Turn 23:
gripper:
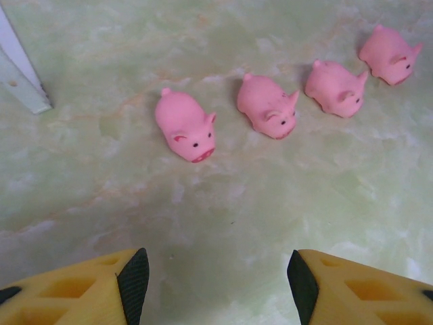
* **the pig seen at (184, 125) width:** 0.045 meters.
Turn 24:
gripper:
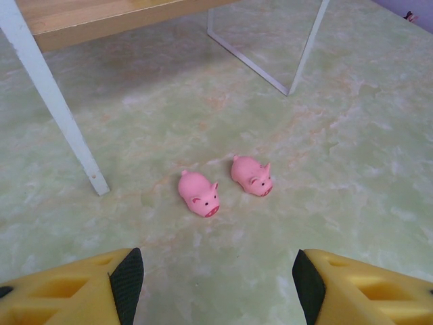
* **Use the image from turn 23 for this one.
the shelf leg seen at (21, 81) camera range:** 0.145 meters.
